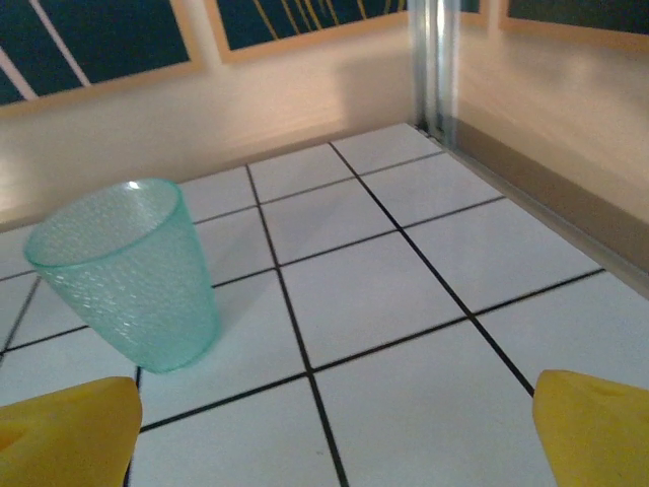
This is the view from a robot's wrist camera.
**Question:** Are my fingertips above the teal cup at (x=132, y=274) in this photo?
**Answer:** No.

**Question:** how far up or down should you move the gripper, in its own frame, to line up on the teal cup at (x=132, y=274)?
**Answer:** Down 2.1 cm.

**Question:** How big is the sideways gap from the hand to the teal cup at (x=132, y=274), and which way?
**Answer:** Left 9.1 cm.

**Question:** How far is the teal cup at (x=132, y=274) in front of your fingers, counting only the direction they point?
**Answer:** 9.1 cm.

